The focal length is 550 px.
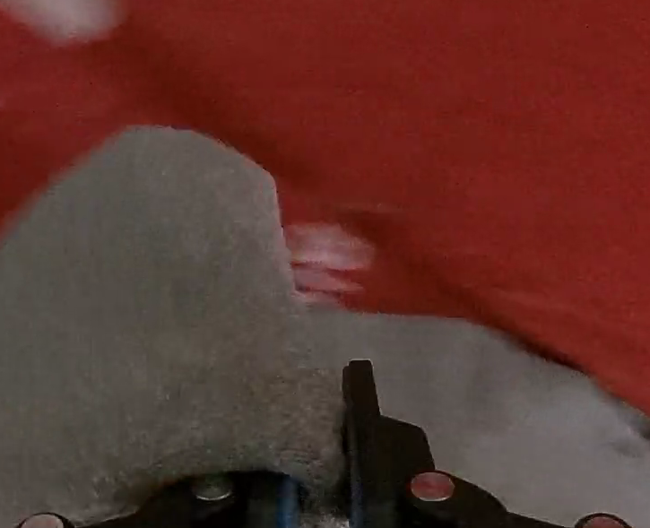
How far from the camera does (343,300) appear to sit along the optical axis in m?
0.282

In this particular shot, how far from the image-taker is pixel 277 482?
8.8cm

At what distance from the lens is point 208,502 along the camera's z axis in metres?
0.080

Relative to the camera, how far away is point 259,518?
8.1 cm

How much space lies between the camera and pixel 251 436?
0.297ft

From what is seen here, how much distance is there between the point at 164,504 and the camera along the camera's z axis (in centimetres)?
7.9

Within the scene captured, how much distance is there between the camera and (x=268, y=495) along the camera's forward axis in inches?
3.35

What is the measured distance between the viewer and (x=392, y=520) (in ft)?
0.258

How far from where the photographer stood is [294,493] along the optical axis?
0.088 metres
